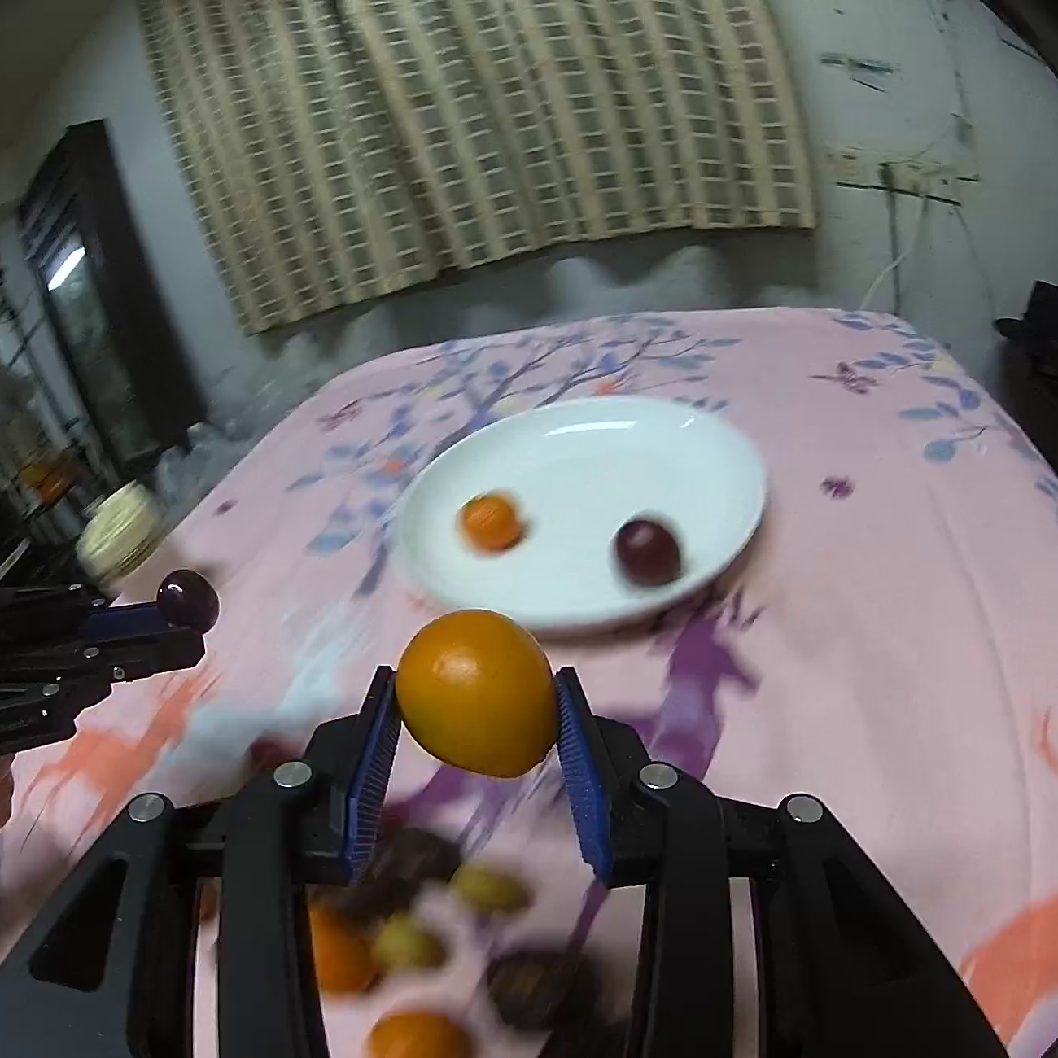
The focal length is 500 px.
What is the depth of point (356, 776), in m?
0.080
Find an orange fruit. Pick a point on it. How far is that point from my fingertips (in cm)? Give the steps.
Where the fingertips would meet: at (481, 692), depth ≈ 12.9 cm
Orange fruit: at (474, 692), depth ≈ 9.8 cm
Ahead = object depth - fingertip depth = 9.8 - 12.9 = -3.1 cm
Right of the fingertips ≈ -0.2 cm
Down from the fingertips ≈ -0.9 cm
Distance = √(ahead² + right² + down²) = √((-3.1)² + (-0.2)² + (-0.9)²) = 3.2 cm
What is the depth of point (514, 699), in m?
0.099
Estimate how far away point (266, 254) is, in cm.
98.3
